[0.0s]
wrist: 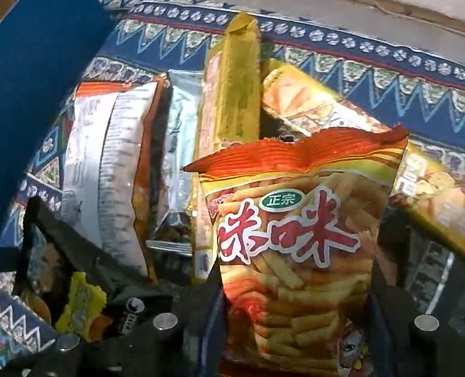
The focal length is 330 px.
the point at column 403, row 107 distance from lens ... 0.227 m
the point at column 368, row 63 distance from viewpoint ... 0.235 m
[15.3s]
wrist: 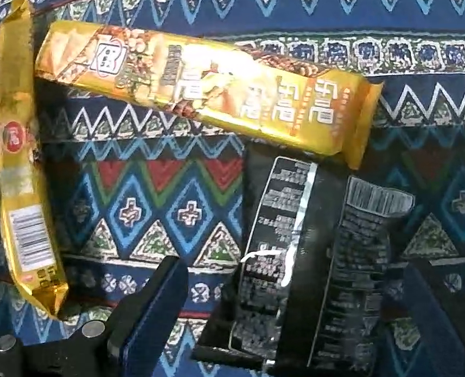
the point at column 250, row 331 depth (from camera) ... 0.130 m
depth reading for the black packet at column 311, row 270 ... 0.128 m
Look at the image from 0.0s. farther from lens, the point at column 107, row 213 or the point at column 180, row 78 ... The point at column 180, row 78
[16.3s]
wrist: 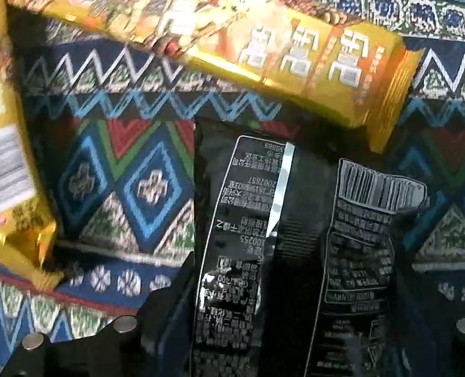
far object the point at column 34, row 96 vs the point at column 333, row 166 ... The point at column 34, row 96
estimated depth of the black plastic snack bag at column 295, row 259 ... 0.092 m
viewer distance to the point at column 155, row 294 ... 0.090 m
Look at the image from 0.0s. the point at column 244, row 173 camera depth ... 0.108 m
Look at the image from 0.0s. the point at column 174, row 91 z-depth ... 0.246 m
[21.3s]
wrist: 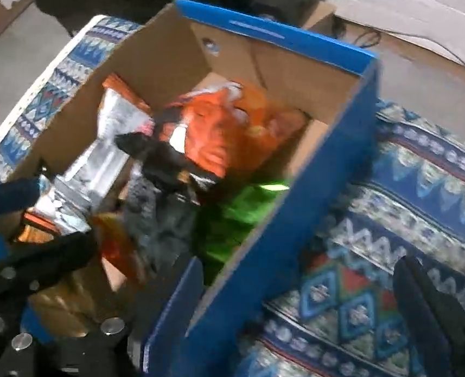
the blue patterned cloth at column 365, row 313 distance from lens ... 0.231 m
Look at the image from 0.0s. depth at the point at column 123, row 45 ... 0.293 m
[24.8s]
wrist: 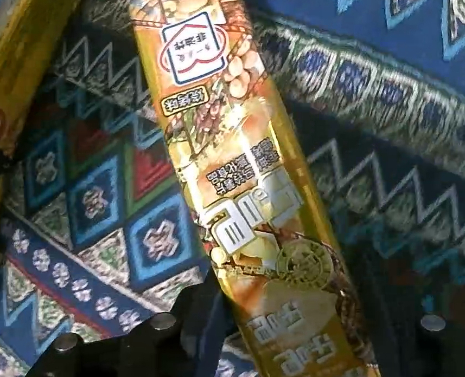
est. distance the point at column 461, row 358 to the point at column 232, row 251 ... 0.069 m
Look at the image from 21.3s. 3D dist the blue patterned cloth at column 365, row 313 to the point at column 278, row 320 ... 0.068 m
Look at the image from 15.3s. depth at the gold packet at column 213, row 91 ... 0.152 m
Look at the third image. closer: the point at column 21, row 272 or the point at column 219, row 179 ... The point at column 219, row 179
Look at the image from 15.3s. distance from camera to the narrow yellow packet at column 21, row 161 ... 0.164 m
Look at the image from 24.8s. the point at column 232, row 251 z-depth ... 0.098 m
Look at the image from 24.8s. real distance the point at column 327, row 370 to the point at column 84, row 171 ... 0.125 m
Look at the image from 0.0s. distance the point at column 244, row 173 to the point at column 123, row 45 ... 0.254 m
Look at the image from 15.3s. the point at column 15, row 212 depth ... 0.155 m
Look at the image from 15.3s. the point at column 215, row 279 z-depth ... 0.169 m
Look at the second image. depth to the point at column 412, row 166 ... 0.152 m
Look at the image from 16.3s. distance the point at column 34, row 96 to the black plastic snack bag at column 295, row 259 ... 0.156 m
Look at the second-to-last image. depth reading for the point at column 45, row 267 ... 0.125 m
